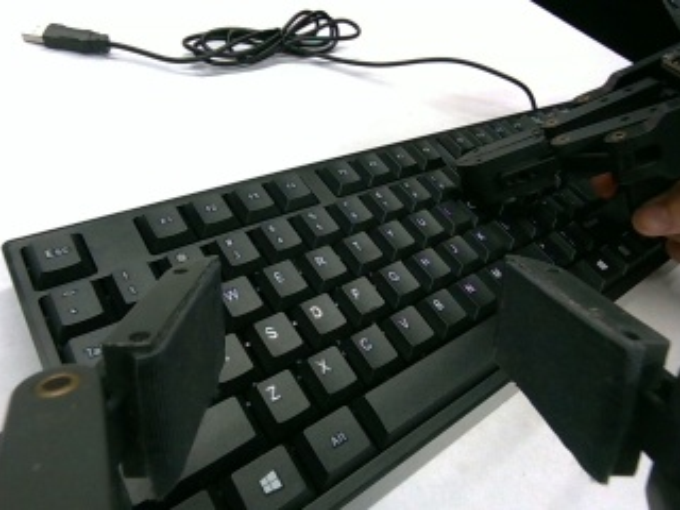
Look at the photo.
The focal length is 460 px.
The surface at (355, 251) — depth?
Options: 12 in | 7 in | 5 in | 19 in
7 in
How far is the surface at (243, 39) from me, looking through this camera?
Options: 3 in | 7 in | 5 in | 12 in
12 in
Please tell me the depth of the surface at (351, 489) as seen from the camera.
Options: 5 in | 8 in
5 in
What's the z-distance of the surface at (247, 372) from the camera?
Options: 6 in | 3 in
6 in
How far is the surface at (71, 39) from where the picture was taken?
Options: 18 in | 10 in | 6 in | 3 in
10 in
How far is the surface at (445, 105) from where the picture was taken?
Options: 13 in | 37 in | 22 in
13 in
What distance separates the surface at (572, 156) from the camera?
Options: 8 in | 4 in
8 in
